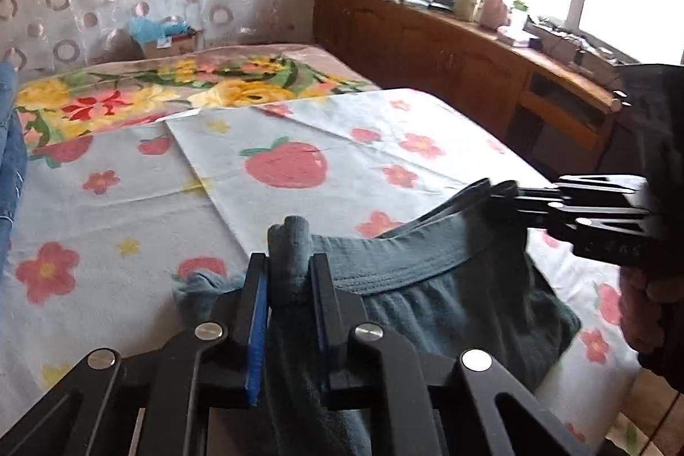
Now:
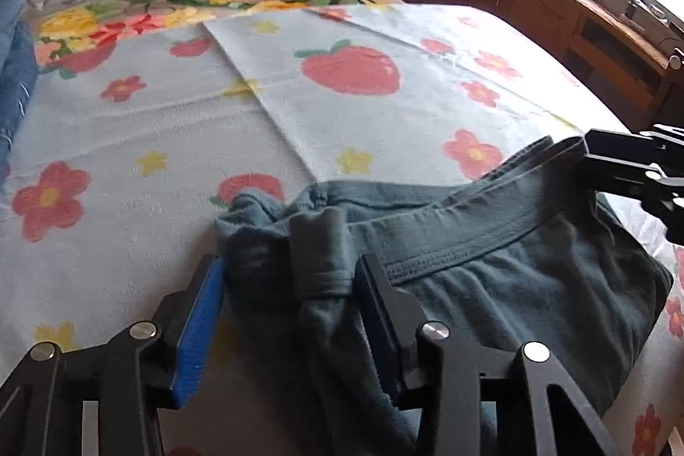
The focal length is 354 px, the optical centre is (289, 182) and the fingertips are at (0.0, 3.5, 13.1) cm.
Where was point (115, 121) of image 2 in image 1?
[96, 211]
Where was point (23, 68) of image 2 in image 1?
[16, 156]
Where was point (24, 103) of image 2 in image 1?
[19, 188]
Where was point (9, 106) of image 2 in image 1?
[9, 191]
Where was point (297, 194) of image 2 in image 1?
[236, 272]
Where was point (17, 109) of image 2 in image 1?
[15, 193]
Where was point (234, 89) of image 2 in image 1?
[190, 186]
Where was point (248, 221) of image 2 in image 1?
[198, 292]
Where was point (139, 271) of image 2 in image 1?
[121, 328]
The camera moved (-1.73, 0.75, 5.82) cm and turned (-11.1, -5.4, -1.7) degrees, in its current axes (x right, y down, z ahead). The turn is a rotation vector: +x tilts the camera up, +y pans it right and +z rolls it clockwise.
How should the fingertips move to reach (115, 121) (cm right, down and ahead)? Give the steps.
Match in image 1: (96, 211)
Lens distortion: too large to triangulate
Estimated depth ≈ 20.3 cm
Right of the camera ≈ -11.0 cm
Down from the camera ≈ -3.9 cm
From the fingertips = (right, down, depth) - fingertips = (-11.0, -3.9, 20.3) - (0.0, 3.5, 13.1) = (-11.0, -7.4, 7.2) cm
Between the fingers? no
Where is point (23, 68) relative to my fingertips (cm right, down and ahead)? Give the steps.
Match in image 1: (16, 156)
Lens distortion: large, but it has little effect on this depth
Without the rotation = (16, 156) rotated by (11.1, 5.4, 1.7) degrees = (59, 82)
Disparity in x = 59 - 23 = 36 px
Pixels from centre = 59 - 289 = -230 px
Depth = (focal length · move right - pixels from centre · move ahead) / disparity = (354 · (-1.73) - (-230) · 5.82) / 36 = (-612.42 - (-1338.6)) / 36 = 726.18 / 36 = 20.2 cm
Right of the camera ≈ -20.3 cm
Down from the camera ≈ -8.7 cm
From the fingertips = (right, down, depth) - fingertips = (-20.3, -8.7, 20.2) - (0.0, 3.5, 13.1) = (-20.3, -12.2, 7.1) cm
Between the fingers? no
